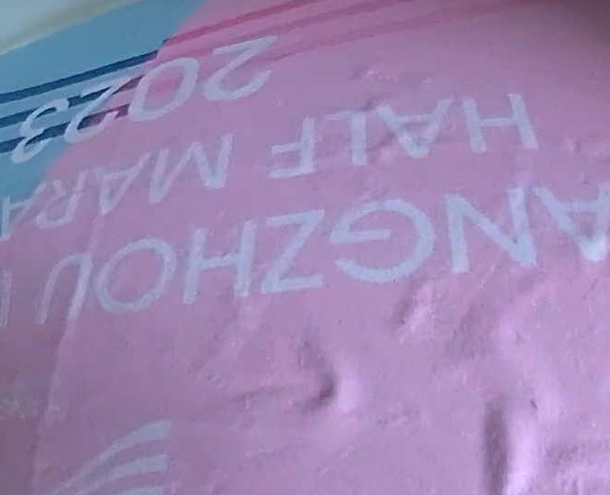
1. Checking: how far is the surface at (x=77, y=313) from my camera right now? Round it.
approximately 0.29 meters
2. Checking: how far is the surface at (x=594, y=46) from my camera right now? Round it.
approximately 0.32 meters
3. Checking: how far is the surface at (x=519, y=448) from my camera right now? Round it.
approximately 0.20 meters
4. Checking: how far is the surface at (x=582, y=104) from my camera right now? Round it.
approximately 0.29 meters
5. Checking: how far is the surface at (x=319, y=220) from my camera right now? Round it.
approximately 0.29 meters
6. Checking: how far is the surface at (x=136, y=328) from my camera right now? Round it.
approximately 0.28 meters
